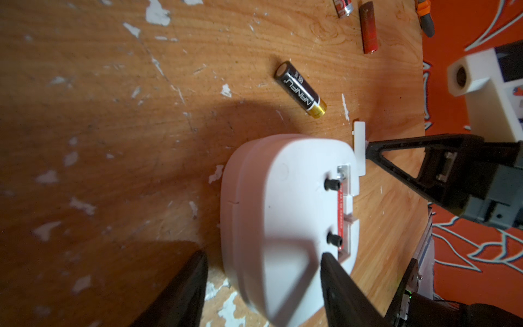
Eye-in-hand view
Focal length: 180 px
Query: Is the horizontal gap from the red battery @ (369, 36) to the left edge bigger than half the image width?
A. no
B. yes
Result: B
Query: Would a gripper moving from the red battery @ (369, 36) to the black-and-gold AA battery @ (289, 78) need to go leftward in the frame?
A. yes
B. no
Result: A
